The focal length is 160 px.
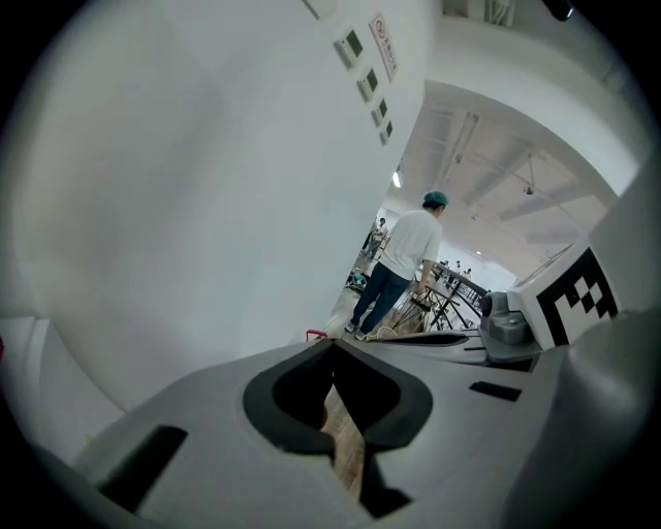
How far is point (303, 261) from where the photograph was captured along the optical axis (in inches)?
20.33

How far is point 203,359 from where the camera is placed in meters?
0.315

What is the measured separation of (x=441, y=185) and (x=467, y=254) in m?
2.540

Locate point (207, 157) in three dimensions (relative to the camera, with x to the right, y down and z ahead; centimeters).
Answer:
(-17.7, -15.3, 16.1)

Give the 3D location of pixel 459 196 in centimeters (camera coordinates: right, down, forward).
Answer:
(373.7, -198.9, 360.6)

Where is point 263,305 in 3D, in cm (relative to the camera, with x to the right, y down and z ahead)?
(-20.7, 12.5, 44.8)

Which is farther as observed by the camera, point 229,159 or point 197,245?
point 197,245

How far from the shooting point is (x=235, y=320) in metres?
0.372

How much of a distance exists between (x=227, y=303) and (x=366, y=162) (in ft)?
2.125

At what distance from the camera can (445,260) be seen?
182.90 inches

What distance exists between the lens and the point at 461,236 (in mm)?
4136

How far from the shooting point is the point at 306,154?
0.304 m

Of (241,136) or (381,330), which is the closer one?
(241,136)

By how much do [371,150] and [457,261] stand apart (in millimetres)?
5691

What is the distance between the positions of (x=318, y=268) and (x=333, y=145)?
1.442 ft

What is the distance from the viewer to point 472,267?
4.219 metres

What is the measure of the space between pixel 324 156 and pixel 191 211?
0.323 metres

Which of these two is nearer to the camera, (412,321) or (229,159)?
(229,159)

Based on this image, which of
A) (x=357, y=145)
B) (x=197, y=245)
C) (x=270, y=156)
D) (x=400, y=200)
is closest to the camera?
(x=197, y=245)

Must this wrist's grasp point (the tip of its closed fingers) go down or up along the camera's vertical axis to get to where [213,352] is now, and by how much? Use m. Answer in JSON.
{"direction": "down", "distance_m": 0.193}

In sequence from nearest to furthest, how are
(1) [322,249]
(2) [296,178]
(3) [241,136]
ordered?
(3) [241,136] < (2) [296,178] < (1) [322,249]

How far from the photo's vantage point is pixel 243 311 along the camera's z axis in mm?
382

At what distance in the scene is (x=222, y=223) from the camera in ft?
0.773

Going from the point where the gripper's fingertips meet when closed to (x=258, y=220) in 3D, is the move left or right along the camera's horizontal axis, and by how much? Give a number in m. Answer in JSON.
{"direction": "left", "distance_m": 0.158}

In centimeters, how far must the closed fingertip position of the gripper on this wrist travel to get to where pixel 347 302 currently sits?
227.7

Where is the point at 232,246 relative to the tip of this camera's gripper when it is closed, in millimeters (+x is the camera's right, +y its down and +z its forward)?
(-201, -89, 165)

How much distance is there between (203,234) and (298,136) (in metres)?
0.260
